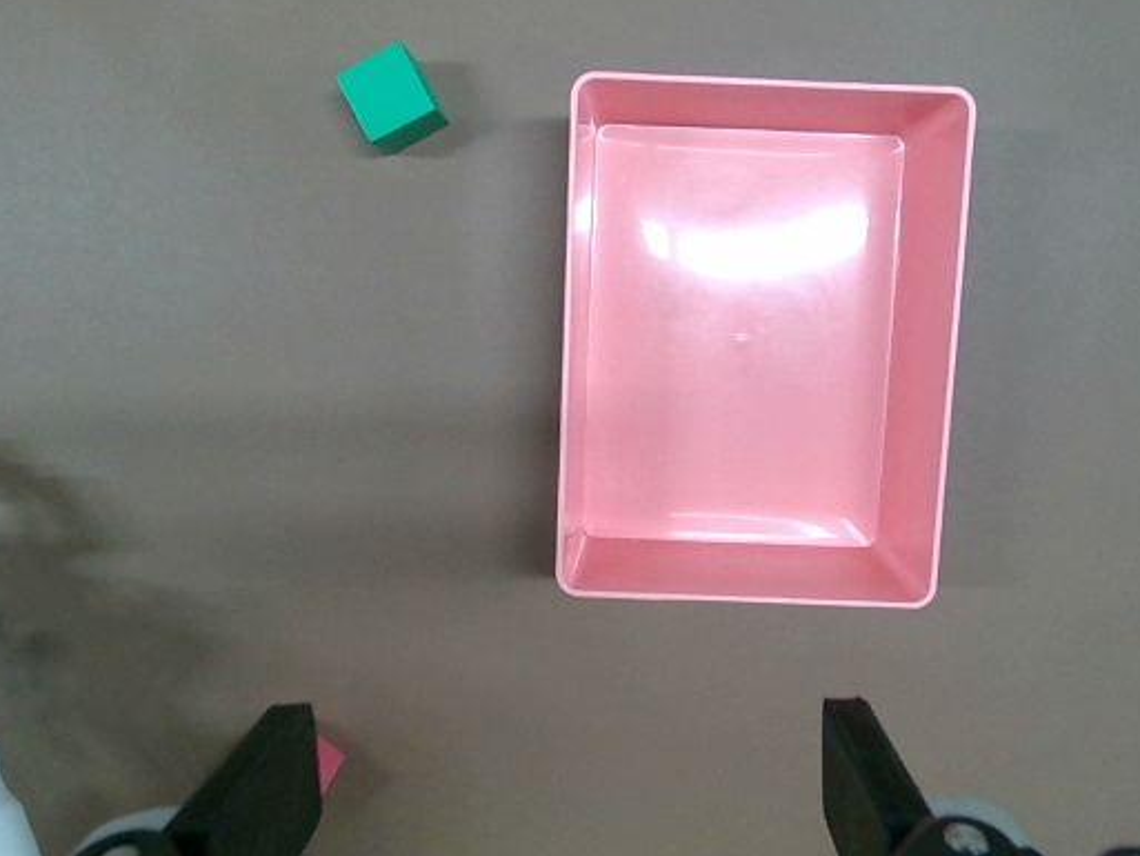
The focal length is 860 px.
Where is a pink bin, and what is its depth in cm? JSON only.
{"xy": [756, 341], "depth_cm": 62.1}
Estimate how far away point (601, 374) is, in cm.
62.6
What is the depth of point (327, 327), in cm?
62.4
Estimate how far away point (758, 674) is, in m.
0.653
